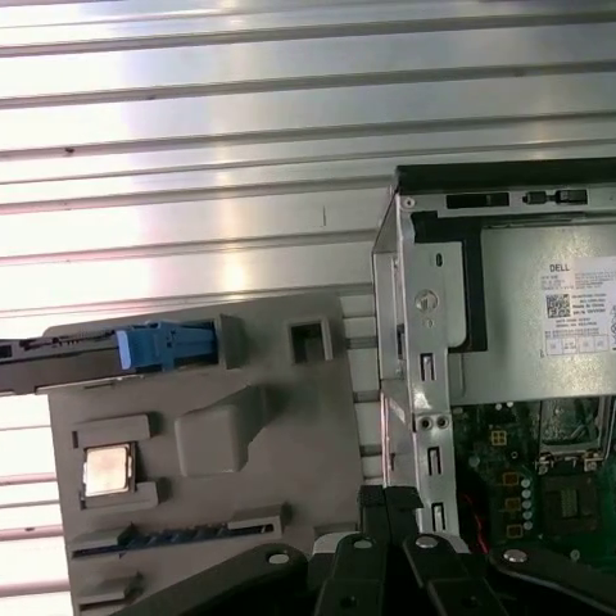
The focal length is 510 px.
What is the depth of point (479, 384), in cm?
22.0
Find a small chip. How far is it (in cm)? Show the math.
Location: (108, 465)
Opposite edges: (84, 470), (132, 470)
Size in pixels = 132 - 84 = 48 px
Real size ≈ 3.4 cm
Distance from the camera = focal length · real size / size in pixels = 510 · 3.4 / 48 = 36.1 cm
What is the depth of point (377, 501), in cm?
14.9
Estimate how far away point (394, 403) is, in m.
0.267
